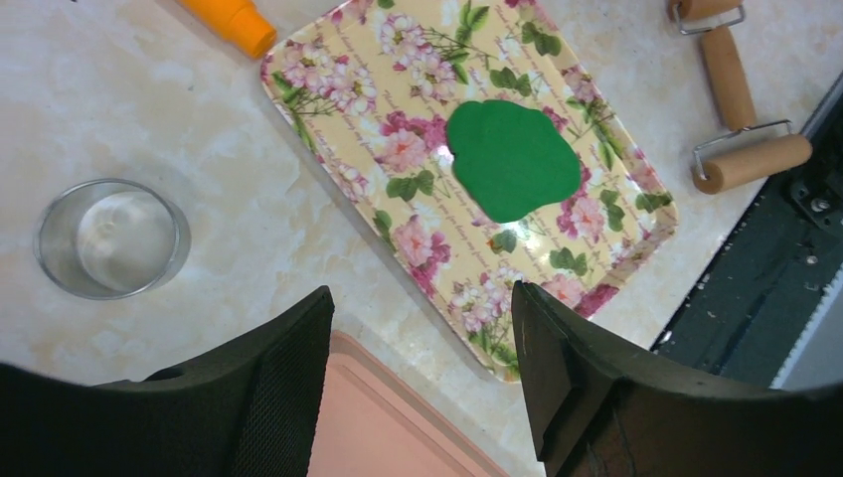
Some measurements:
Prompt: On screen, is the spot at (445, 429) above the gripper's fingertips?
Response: nope

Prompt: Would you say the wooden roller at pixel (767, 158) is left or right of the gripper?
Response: right

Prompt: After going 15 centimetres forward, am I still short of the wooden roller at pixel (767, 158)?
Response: yep

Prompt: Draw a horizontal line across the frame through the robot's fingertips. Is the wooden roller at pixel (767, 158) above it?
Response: yep

